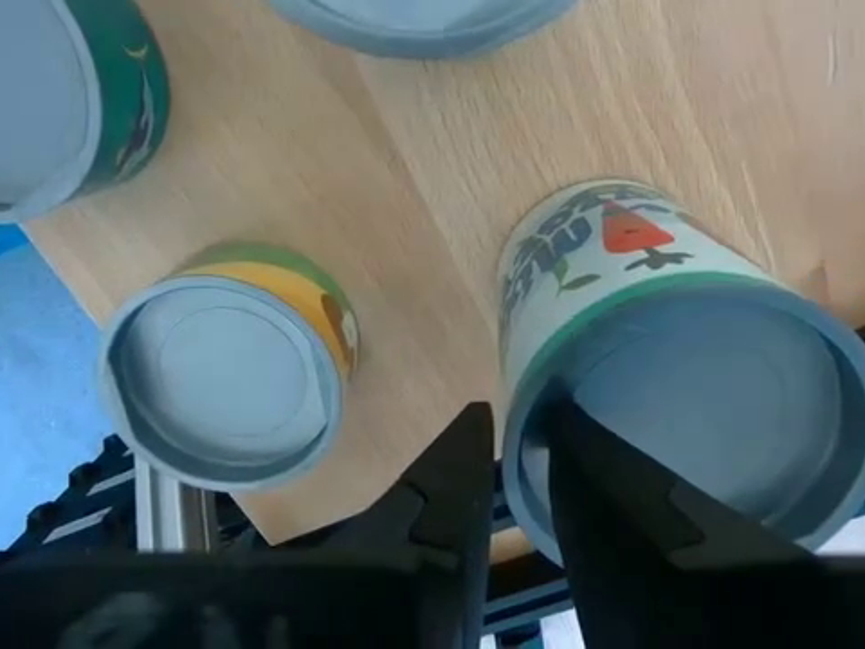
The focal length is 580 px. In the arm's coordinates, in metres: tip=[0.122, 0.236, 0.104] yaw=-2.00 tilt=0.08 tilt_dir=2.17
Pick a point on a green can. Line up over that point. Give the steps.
Green can: at (29, 74)
Where the gripper would land: (530, 419)
Error right in the picture ≈ -0.112 m
Error up in the picture ≈ 0.059 m
Picture right, in the arm's axes = (cos(yaw), sin(yaw)) = (cos(-2.00), sin(-2.00)) = (-0.416, -0.909)
Picture up, in the arm's axes = (-sin(yaw), cos(yaw)) = (0.909, -0.416)
Move = error right · picture right + error up · picture up = -0.112 · (-0.416, -0.909) + 0.059 · (0.909, -0.416) = (0.100, 0.077) m
Goal = tip + move = (0.122, 0.236) + (0.100, 0.077) = (0.222, 0.313) m
Length of the move = √(0.100² + 0.077²) = 0.126 m
Lined up already (within 0.02 m)? 0.126 ≥ 0.02, so no
